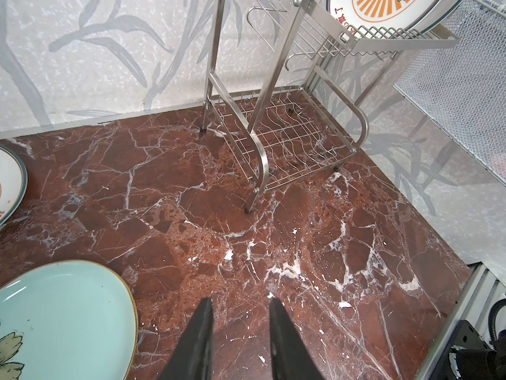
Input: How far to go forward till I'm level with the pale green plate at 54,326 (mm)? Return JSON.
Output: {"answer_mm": 110}
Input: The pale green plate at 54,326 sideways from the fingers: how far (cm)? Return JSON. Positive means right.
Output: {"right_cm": -24.8}
